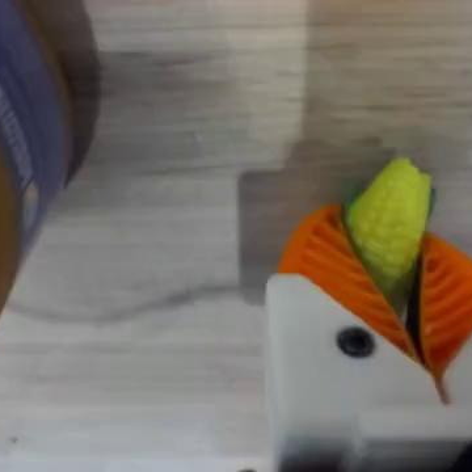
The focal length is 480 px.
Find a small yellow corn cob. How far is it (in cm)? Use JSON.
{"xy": [390, 210], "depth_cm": 17.6}
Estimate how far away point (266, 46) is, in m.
0.175
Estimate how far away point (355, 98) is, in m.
0.184
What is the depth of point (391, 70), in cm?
17.9
